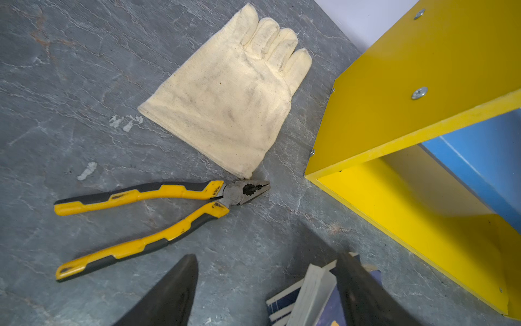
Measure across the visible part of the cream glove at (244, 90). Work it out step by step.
Real span: about 13.6 cm
Edges: (191, 55), (285, 117)
Span in the image = sqrt((285 - 191)^2 + (117 - 55)^2) = 113 px
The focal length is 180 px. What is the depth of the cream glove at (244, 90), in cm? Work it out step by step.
Depth = focal length * real span / span in the image = 180 * 13.6 / 113 = 21.7 cm
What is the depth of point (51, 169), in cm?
14.8
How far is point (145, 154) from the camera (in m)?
0.178
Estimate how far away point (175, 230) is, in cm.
15.8
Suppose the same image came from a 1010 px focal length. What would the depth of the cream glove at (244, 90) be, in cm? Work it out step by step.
Depth = focal length * real span / span in the image = 1010 * 13.6 / 113 = 121.6 cm
